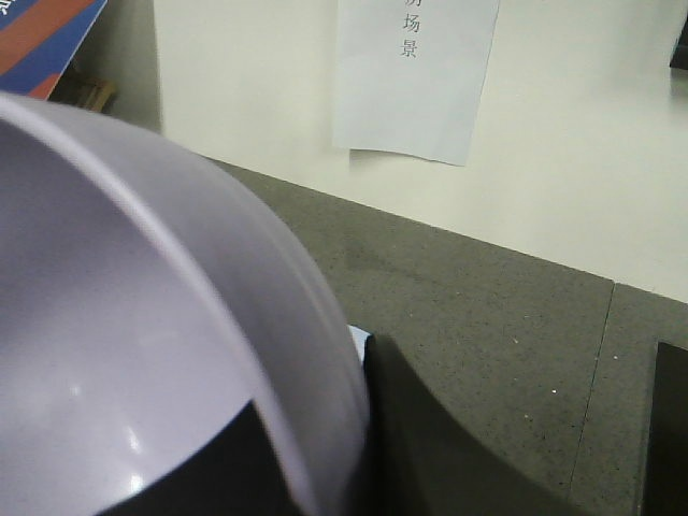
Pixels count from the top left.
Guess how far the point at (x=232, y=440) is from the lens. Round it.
8 centimeters

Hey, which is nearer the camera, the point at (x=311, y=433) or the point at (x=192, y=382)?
the point at (x=311, y=433)

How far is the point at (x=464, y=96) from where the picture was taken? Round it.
72 centimeters

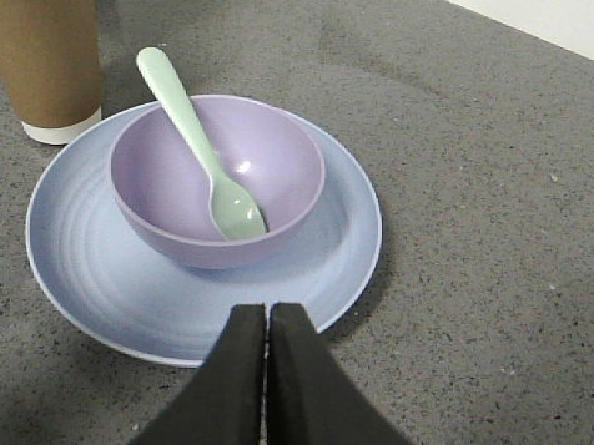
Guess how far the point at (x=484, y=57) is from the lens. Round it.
59 centimeters

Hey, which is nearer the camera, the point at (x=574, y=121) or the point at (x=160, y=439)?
the point at (x=160, y=439)

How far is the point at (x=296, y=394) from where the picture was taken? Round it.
9 centimeters

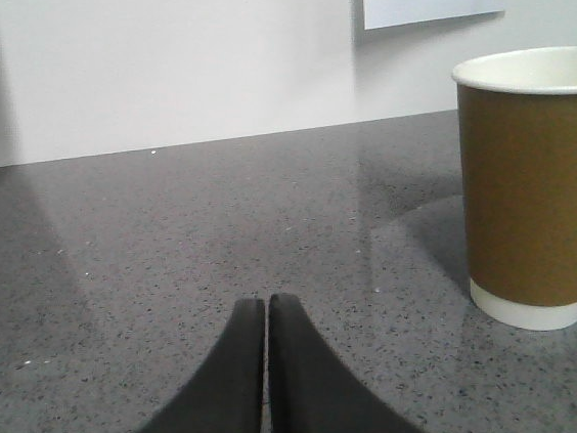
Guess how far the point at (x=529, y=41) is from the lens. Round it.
63 centimeters

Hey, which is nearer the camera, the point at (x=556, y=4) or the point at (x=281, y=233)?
the point at (x=281, y=233)

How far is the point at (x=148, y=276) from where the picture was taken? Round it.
34 centimeters

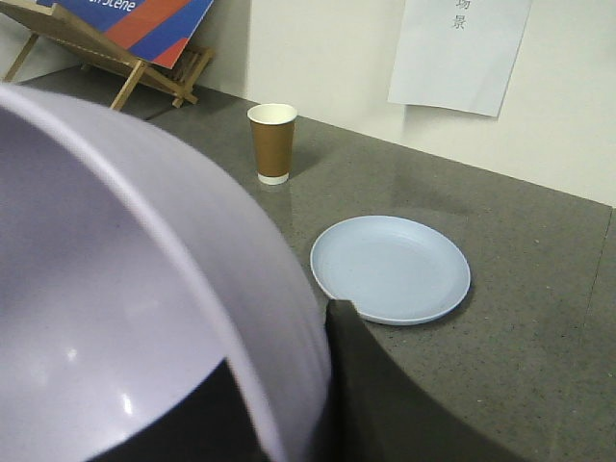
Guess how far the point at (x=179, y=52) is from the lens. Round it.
97 centimeters

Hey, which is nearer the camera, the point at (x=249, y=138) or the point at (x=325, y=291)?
the point at (x=325, y=291)

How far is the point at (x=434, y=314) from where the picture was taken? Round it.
59 centimeters

